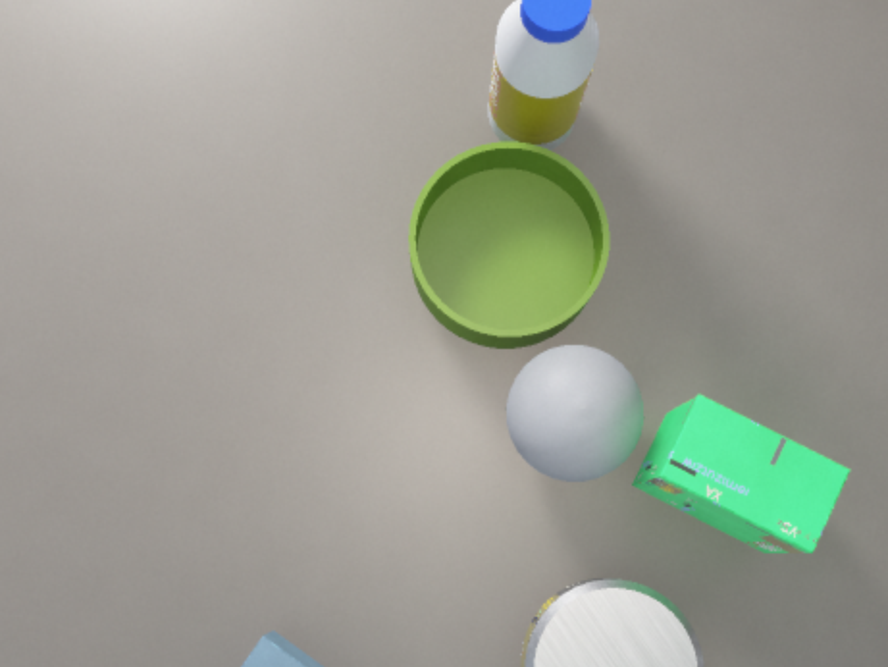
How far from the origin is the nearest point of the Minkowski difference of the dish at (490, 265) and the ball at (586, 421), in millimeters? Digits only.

9

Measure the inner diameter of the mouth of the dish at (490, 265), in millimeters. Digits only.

93

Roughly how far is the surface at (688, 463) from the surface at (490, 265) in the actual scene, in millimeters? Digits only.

156

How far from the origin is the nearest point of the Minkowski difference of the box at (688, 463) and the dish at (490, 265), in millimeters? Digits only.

67

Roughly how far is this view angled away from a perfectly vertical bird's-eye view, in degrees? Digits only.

10

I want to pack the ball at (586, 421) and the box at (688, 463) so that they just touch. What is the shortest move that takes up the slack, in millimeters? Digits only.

11

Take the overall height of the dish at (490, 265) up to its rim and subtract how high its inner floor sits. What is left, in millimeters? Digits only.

32

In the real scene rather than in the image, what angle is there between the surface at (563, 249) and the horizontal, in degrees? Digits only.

0

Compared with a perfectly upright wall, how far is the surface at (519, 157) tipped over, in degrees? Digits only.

2

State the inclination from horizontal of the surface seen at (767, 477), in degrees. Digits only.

0

